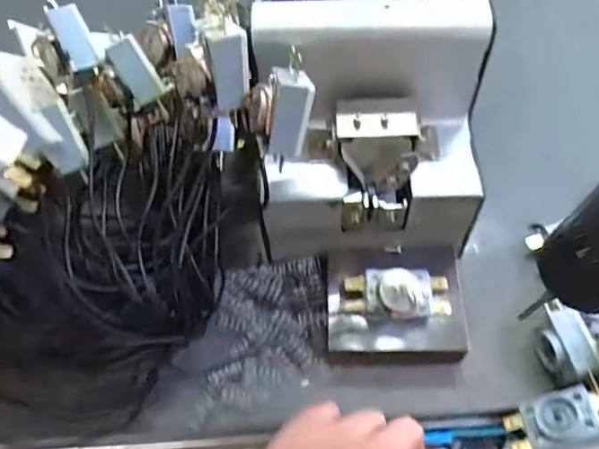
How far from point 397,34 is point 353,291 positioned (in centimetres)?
14.6

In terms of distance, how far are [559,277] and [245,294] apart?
0.675 ft

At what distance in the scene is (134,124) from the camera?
330mm

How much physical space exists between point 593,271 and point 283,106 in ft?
0.499

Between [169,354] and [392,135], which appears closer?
[392,135]

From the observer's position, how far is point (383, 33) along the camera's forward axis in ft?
0.932

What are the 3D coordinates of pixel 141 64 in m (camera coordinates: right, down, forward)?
(-0.088, -0.089, 0.303)

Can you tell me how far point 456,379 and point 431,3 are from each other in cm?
21.2

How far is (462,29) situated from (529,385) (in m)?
0.206

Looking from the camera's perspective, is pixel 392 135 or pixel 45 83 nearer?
pixel 392 135

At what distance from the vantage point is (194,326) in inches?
13.07

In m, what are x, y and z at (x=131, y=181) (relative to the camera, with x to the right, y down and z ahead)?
(-0.102, -0.026, 0.332)

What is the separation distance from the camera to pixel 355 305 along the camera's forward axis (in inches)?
12.68

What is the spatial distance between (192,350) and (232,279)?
0.051m

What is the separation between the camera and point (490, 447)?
1.034 ft

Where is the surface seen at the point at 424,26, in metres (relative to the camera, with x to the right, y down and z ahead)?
(0.065, -0.103, 0.279)

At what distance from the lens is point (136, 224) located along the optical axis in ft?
1.103

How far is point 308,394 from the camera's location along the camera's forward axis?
32.1cm

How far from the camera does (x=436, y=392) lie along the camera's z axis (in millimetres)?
320

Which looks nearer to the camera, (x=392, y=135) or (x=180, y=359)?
(x=392, y=135)

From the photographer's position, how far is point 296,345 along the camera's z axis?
32.7 centimetres
